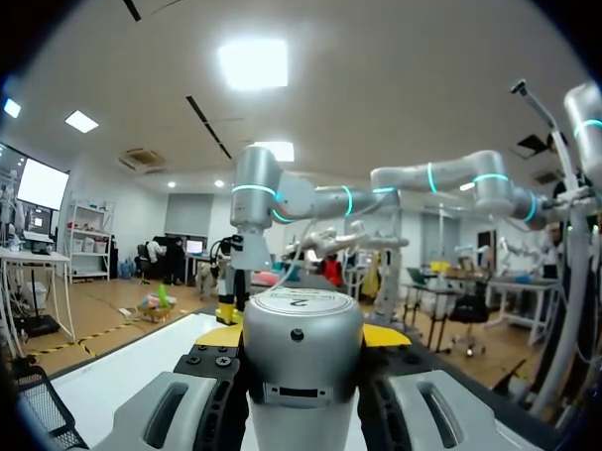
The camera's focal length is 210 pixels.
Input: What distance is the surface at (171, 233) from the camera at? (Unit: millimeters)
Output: It's about 4656 millimeters away.
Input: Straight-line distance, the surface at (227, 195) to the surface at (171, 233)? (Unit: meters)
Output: They're about 1.795 meters apart.
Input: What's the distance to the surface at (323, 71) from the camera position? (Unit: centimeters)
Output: 161.3 centimeters from the camera.
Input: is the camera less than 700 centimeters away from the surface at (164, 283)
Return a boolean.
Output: True
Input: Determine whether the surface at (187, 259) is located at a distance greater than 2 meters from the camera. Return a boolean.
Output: True
